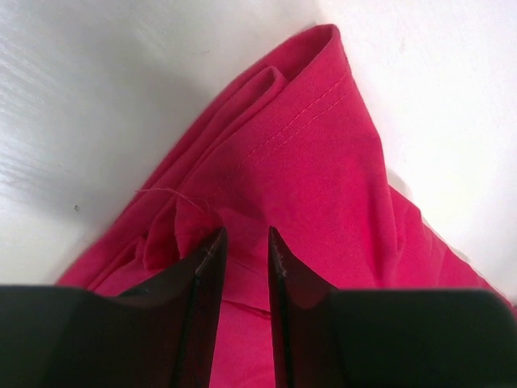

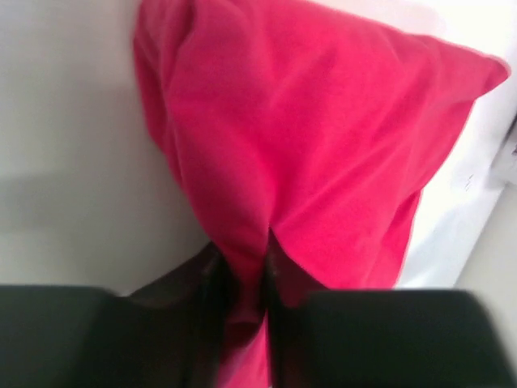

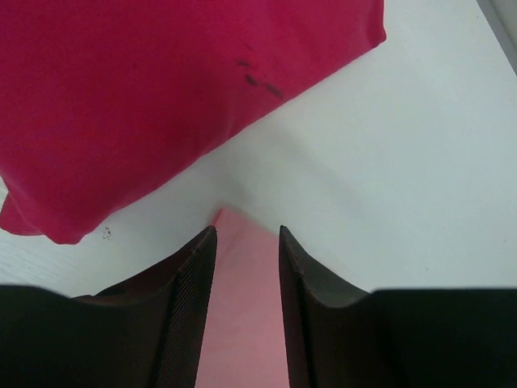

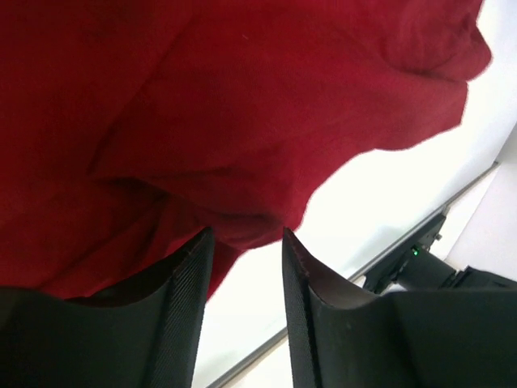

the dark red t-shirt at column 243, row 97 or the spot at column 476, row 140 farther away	The spot at column 476, row 140
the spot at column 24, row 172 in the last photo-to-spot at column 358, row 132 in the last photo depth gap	7.8 cm
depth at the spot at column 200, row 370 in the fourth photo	25.2 cm
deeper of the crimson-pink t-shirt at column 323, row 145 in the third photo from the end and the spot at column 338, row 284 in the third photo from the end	The spot at column 338, row 284 in the third photo from the end
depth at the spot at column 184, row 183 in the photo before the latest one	18.8 cm
